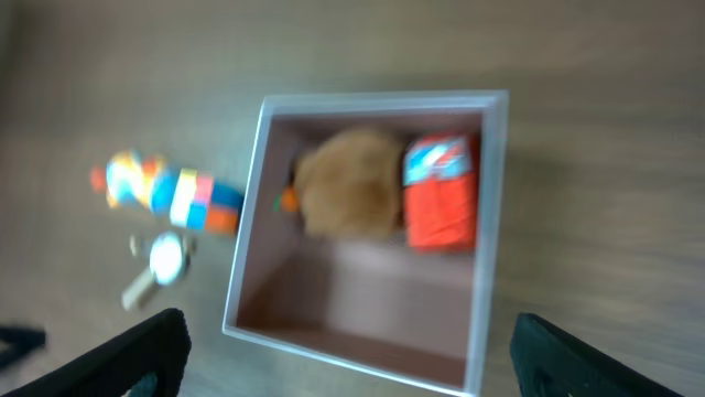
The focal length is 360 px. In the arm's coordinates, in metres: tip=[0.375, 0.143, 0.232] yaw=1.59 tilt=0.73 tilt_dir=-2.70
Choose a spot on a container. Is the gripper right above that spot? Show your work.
Container: pixel (364, 304)
Where the gripper would land: (443, 294)
Gap right in the image ≈ -0.073 m
Gap up in the image ≈ -0.011 m
Image right, in the arm's axes = (cos(yaw), sin(yaw)) = (cos(1.59), sin(1.59)) = (-0.019, 1.000)
Image up, in the arm's axes = (-sin(yaw), cos(yaw)) = (-1.000, -0.019)
Move = gap right * image right + gap up * image up = -0.073 * (-0.019, 1.000) + (-0.011) * (-1.000, -0.019) = (0.012, -0.073) m
Target = tip + move = (0.375, 0.143) + (0.012, -0.073) = (0.387, 0.070) m
Distance to move = sqrt(0.012^2 + (-0.073)^2) = 0.074 m
Lined up (within 0.02 m)? 0.074 >= 0.02, so no
